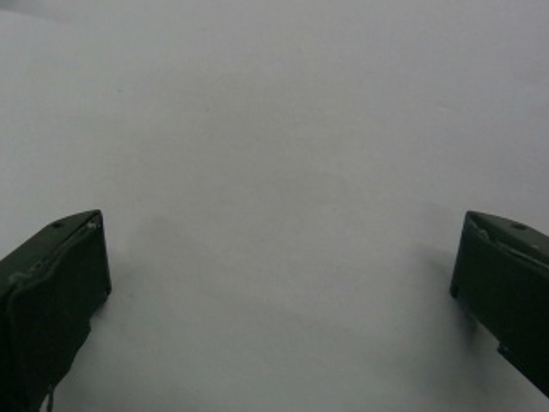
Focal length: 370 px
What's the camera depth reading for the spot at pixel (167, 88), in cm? 12.9 centimeters.
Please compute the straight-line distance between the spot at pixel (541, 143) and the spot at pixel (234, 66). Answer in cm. 10.8 centimeters.
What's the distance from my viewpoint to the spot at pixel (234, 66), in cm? 13.7 centimeters.
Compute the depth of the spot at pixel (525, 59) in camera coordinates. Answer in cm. 14.9 centimeters.
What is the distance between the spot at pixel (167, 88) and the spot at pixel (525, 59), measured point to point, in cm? 13.6 centimeters.
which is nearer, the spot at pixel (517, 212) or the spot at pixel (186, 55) The spot at pixel (517, 212).
